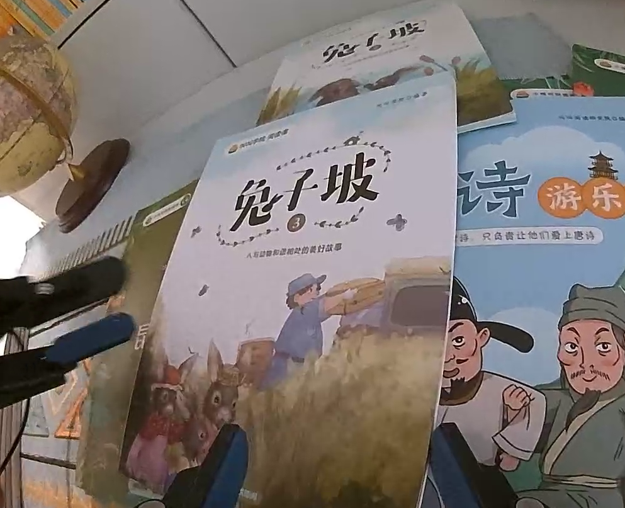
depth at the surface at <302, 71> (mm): 298
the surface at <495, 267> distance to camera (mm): 130
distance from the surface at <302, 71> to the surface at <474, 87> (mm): 158
